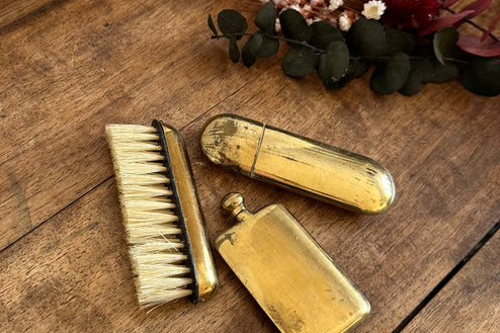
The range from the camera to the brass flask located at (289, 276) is 0.532 meters.
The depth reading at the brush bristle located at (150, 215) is 0.552 meters.
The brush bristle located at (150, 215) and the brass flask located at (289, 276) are 0.086 meters apart.
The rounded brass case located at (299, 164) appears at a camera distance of 0.565 meters.
